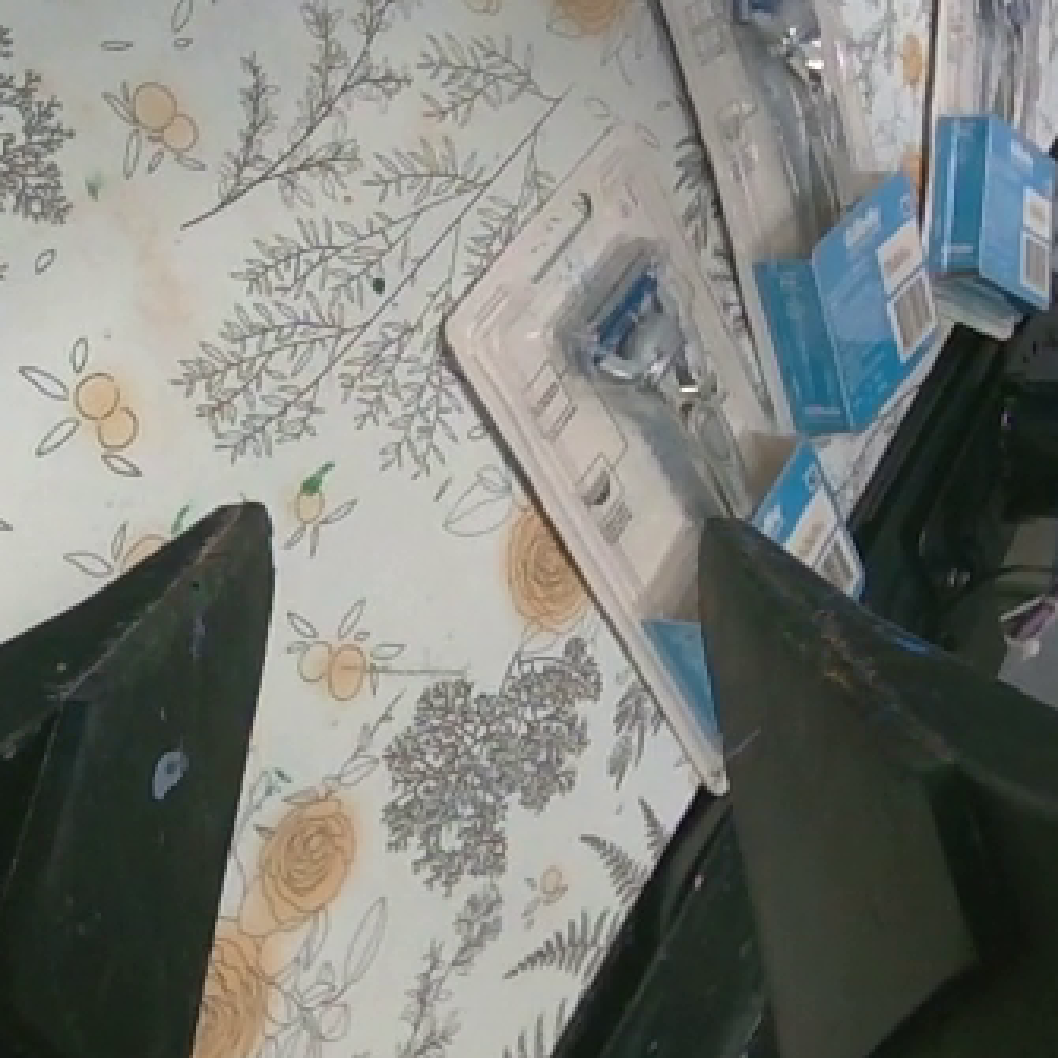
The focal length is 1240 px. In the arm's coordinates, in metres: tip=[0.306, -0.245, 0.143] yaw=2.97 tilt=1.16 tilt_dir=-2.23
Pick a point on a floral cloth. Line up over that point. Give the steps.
Floral cloth: pixel (58, 33)
Spot straight below the gripper: (9, 513)
Gap right in the picture ≈ 0.004 m
Gap up in the picture ≈ 0.093 m
Picture right, in the arm's axes = (cos(yaw), sin(yaw)) = (cos(2.97), sin(2.97)) = (-0.985, 0.171)
Picture up, in the arm's axes = (-sin(yaw), cos(yaw)) = (-0.171, -0.985)
Move = gap right × picture right + gap up × picture up = 0.004 × (-0.985, 0.171) + 0.093 × (-0.171, -0.985) = (-0.020, -0.091) m
New position = tip + move = (0.306, -0.245) + (-0.020, -0.091) = (0.286, -0.336) m
Distance to move = √((-0.020)² + (-0.091)²) = 0.093 m
Lined up before moving (within 0.02 m)? 0.093 ≥ 0.02, so no
